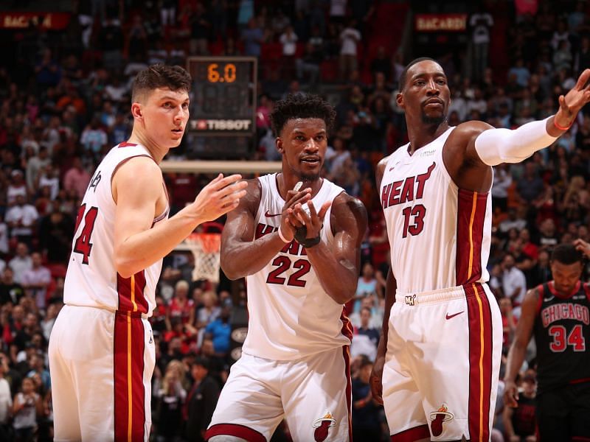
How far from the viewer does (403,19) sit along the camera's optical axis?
22750mm

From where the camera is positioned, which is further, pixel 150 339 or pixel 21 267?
pixel 21 267

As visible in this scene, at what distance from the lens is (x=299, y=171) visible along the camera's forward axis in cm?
515

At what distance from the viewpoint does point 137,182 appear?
4406mm

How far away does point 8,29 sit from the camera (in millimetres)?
23000

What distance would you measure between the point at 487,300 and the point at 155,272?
6.25ft

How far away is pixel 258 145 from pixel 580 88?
13.3 metres

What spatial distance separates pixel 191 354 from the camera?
1197cm

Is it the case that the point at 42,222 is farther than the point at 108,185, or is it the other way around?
the point at 42,222

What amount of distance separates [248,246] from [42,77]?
56.5 feet

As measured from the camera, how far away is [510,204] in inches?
608

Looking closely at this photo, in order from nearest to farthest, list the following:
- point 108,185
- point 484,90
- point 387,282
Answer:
point 108,185, point 387,282, point 484,90

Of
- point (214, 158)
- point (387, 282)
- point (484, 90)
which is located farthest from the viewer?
point (484, 90)

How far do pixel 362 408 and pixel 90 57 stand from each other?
14019mm

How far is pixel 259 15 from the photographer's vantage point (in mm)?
21594

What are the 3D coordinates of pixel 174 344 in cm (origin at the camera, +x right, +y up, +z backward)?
(-177, -181, -1228)

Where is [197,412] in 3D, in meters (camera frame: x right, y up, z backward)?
(-1.26, -2.48, -10.84)

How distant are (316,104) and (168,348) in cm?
804

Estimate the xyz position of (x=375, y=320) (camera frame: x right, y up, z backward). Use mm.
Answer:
(1197, -1481, -12430)

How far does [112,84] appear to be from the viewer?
20.0 m

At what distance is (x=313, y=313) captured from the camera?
16.5ft

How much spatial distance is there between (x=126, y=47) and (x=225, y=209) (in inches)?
731
